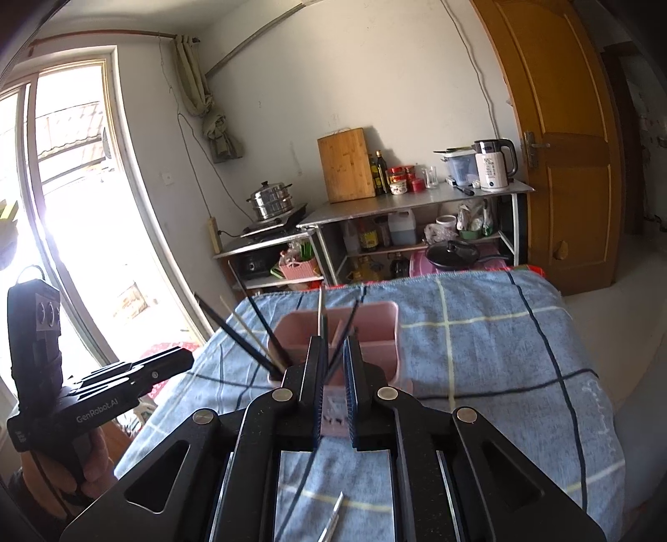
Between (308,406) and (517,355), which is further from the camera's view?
(517,355)

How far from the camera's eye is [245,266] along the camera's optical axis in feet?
5.502

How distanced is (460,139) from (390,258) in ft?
2.975

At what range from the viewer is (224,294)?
5.348ft

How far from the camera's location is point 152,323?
2.723m

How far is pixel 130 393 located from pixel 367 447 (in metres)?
0.150

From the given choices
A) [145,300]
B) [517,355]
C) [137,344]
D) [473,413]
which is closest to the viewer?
[473,413]

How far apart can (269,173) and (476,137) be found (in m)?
1.403

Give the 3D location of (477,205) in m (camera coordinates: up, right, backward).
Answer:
(0.421, 0.828, -1.243)

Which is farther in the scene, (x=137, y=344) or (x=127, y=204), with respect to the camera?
(x=137, y=344)

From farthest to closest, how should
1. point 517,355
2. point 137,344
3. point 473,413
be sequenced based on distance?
1. point 137,344
2. point 517,355
3. point 473,413

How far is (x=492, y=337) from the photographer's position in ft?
1.123

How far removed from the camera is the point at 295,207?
1612 mm

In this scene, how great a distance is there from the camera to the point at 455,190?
45.01 inches

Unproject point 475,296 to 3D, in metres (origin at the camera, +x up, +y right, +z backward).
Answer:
(-0.031, 0.278, -0.442)

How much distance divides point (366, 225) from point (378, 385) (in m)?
1.530

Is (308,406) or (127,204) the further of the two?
(127,204)

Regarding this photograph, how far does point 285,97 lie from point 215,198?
840 mm

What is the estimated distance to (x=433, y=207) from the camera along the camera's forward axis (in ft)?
4.867

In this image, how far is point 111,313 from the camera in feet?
9.029

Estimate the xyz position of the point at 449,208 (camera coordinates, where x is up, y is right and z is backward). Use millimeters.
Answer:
(449, 738, -1446)

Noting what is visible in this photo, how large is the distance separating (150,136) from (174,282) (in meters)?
0.919

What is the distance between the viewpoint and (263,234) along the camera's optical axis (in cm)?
142.8
